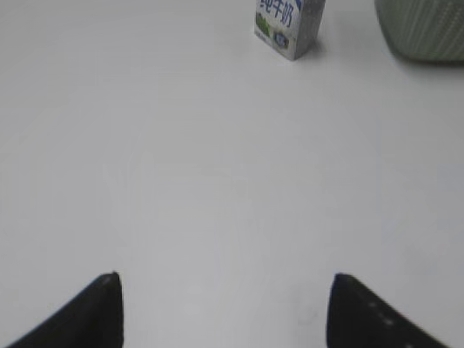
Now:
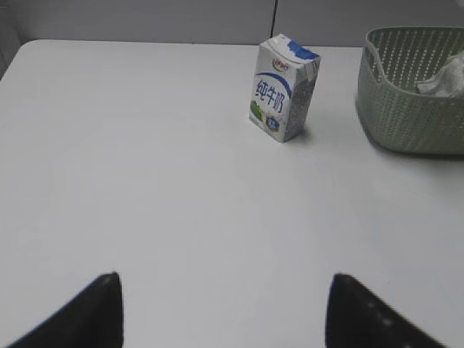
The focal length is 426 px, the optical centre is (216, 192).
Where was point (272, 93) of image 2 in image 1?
[278, 4]
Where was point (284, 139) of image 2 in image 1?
[294, 57]
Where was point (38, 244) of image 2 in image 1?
[46, 198]
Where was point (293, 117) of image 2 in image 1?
[304, 31]
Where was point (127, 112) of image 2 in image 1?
[119, 38]
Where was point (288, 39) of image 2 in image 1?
out of view
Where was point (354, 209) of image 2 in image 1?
[373, 133]
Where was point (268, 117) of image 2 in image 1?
[276, 33]
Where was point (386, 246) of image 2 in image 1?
[406, 174]
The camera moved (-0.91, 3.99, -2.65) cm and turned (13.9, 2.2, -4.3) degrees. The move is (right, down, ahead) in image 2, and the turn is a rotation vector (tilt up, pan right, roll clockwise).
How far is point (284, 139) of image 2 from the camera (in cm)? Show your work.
Same point in image 1: (294, 57)
Lens distortion: small
Corrected for the turn = (294, 57) rotated by (-13.9, -2.2, 4.3) degrees = (280, 170)
Parallax in y = 170 - 139 = 31 px
Pixels from centre = 170 - 192 = -22 px
Depth = (focal length * move down - pixels from centre * move ahead) / parallax = (426 * 3.99 - (-22) * (-2.65)) / 31 = (1699.74 - 58.3) / 31 = 1641.44 / 31 = 52.9 cm
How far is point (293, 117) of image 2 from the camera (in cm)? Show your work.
Same point in image 1: (304, 31)
Lens distortion: small
Corrected for the turn = (304, 31) rotated by (-13.9, -2.2, 4.3) degrees = (290, 148)
Parallax in y = 148 - 117 = 31 px
Pixels from centre = 148 - 192 = -44 px
Depth = (focal length * move down - pixels from centre * move ahead) / parallax = (426 * 3.99 - (-44) * (-2.65)) / 31 = (1699.74 - 116.6) / 31 = 1583.14 / 31 = 51.1 cm
